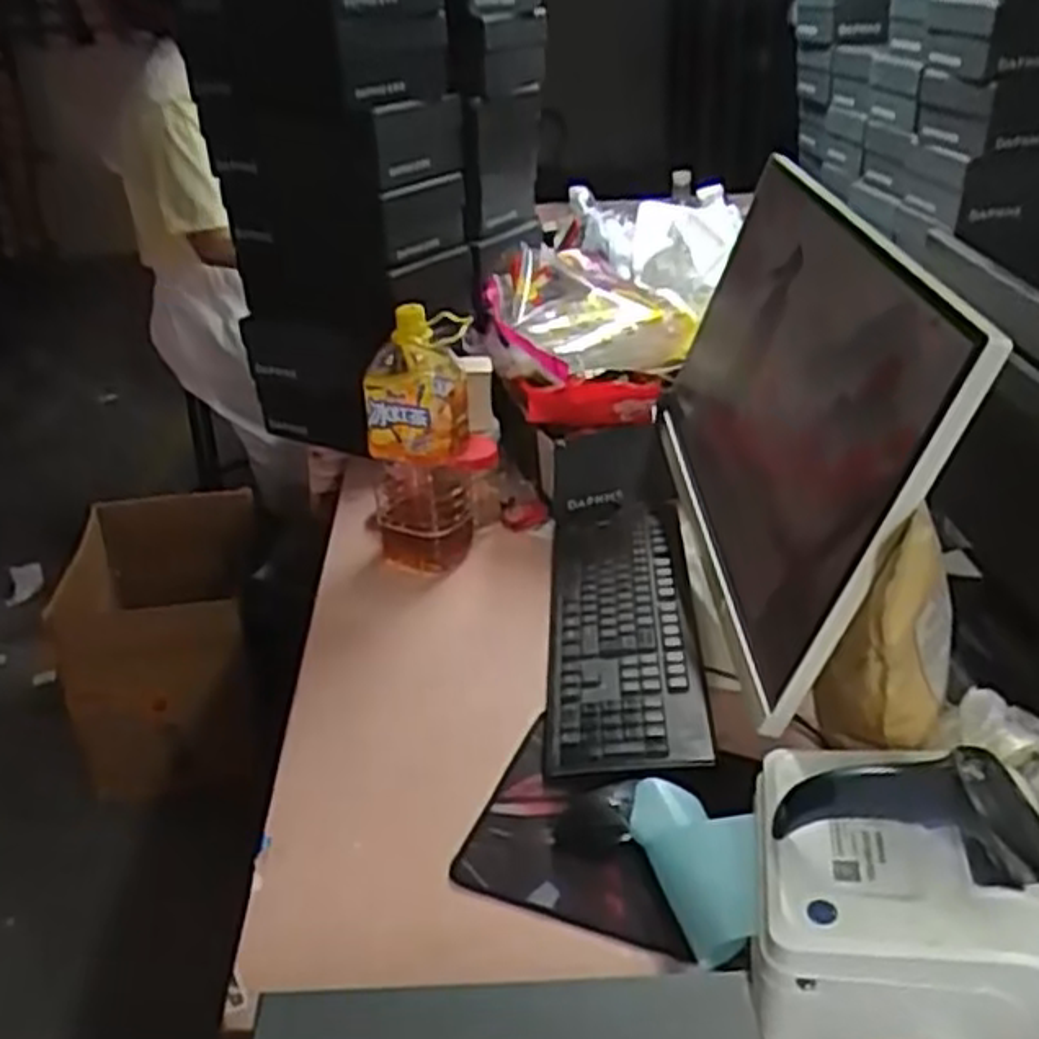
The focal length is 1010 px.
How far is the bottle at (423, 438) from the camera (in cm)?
104.9
